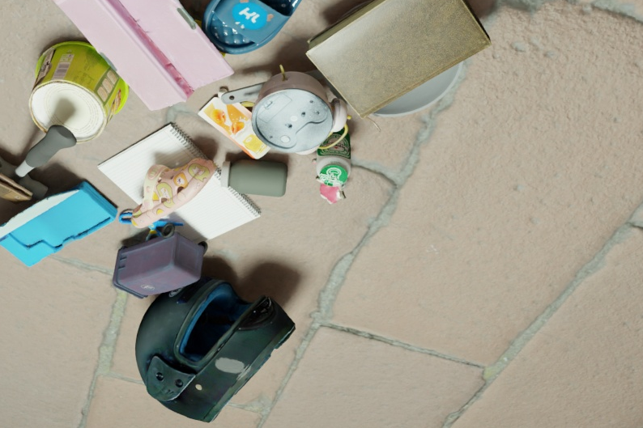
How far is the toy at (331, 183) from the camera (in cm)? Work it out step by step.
Edges: (333, 156), (333, 203)
Physical span across the line of sight ≈ 7.9 cm
Apparent span = 203 - 156 = 47 px
Focal length ≈ 740 px
Distance = focal length * physical span / apparent span = 740 * 7.9 / 47 = 124.4 cm
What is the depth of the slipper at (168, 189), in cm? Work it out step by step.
Edges: (130, 220), (213, 162)
Physical span across the line of sight ≈ 17.0 cm
Apparent span = sqrt((213 - 130)^2 + (220 - 162)^2) = 101 px
Distance = focal length * physical span / apparent span = 740 * 17.0 / 101 = 124.6 cm
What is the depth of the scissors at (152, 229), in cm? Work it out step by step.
Edges: (119, 213), (182, 226)
Physical span across the line of sight ≈ 11.8 cm
Apparent span = sqrt((182 - 119)^2 + (226 - 213)^2) = 64 px
Distance = focal length * physical span / apparent span = 740 * 11.8 / 64 = 136.4 cm
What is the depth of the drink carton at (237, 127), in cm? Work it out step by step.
Edges: (208, 100), (269, 150)
Physical span across the line of sight ≈ 12.7 cm
Apparent span = sqrt((269 - 208)^2 + (150 - 100)^2) = 79 px
Distance = focal length * physical span / apparent span = 740 * 12.7 / 79 = 119.0 cm
